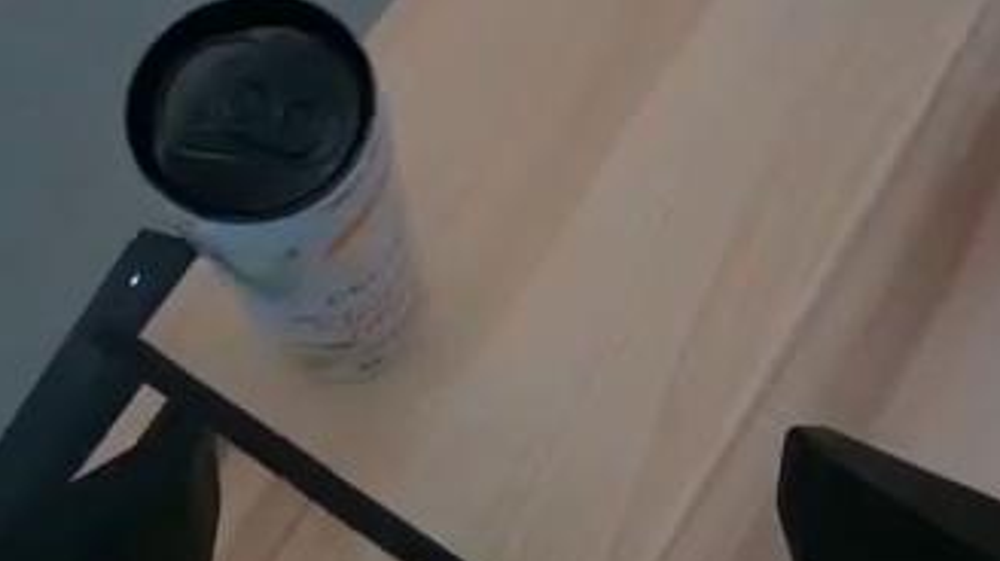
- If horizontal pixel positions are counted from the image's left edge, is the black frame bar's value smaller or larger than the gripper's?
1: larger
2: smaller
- 2
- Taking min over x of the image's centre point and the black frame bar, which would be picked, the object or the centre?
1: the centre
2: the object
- 2
